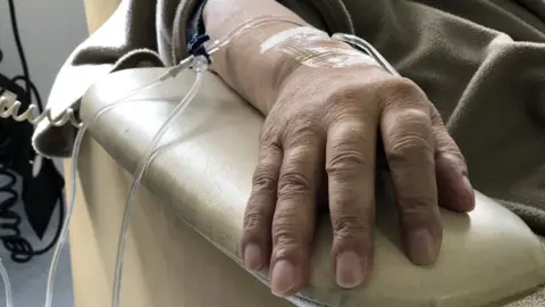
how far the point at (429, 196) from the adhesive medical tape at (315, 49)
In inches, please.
5.4
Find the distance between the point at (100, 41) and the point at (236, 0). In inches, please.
4.7
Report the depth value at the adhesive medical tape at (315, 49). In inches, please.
22.8
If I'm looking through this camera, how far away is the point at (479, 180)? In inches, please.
24.9
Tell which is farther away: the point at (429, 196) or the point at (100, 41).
point at (100, 41)
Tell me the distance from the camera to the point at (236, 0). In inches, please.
26.1
